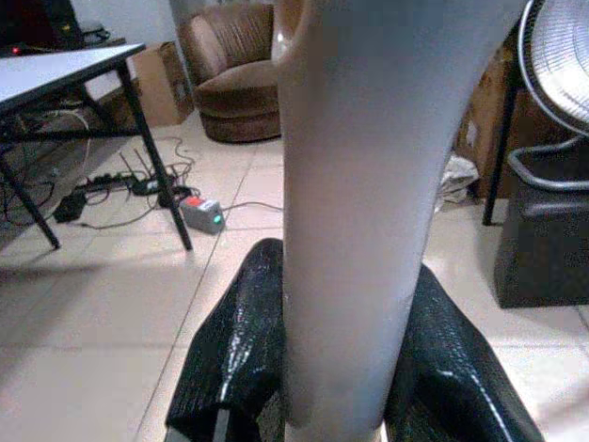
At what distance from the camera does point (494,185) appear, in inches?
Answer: 44.0 inches, roughly.
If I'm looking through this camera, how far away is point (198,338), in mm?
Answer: I'd say 64 millimetres.
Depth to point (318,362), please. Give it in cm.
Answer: Estimated at 6.1 centimetres.
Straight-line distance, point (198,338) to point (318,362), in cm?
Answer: That's roughly 2.0 centimetres.
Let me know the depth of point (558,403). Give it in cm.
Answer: That's 74.9 centimetres.
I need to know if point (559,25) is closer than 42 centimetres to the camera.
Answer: no
